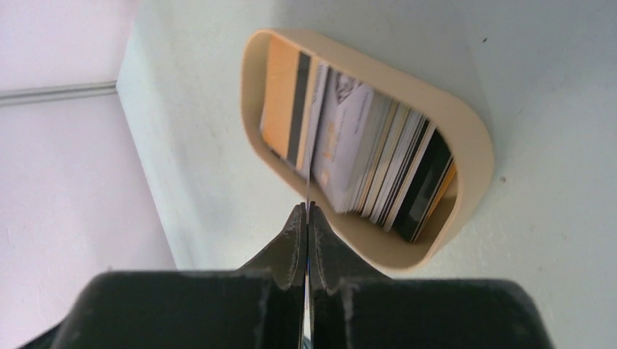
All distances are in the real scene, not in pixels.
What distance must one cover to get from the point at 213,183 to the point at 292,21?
0.312 meters

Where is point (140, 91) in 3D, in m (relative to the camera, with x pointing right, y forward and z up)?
(-0.378, 0.691, 0.184)

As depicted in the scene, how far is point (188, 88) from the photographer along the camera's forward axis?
0.461 meters

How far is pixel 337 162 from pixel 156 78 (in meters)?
0.511

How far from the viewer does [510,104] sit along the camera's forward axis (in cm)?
14.7

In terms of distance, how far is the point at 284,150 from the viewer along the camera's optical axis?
0.801 ft

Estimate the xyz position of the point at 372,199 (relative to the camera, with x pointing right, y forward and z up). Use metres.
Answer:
(0.038, 0.196, -0.016)

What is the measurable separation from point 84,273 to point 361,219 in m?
0.957

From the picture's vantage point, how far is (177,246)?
85.7cm

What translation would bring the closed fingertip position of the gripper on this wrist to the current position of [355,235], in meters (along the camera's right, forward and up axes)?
(0.030, 0.049, -0.022)

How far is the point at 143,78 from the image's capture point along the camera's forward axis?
0.639m

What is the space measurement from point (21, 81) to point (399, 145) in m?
0.920

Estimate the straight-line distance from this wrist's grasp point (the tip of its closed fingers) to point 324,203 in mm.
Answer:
67

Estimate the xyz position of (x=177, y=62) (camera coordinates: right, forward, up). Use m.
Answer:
(-0.199, 0.465, 0.168)

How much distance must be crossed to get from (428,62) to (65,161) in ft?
3.296

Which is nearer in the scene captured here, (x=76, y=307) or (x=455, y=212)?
(x=76, y=307)

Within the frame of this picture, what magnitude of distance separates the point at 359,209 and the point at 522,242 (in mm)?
90

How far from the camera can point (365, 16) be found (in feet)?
0.640

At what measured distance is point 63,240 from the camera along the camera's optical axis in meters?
0.836

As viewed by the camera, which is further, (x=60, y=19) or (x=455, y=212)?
(x=60, y=19)

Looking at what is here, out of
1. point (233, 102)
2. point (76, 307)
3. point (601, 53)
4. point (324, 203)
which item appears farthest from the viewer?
point (233, 102)

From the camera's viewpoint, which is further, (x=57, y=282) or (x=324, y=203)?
(x=57, y=282)

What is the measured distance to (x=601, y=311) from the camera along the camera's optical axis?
0.143m

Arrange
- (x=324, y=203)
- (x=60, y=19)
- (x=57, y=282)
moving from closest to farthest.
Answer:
(x=324, y=203), (x=60, y=19), (x=57, y=282)

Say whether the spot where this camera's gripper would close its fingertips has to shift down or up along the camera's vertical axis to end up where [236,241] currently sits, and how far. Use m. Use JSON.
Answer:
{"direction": "down", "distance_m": 0.085}

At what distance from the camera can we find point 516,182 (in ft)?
0.508

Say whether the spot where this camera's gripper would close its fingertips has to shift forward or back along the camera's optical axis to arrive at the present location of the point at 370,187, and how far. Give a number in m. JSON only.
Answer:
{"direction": "forward", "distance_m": 0.043}
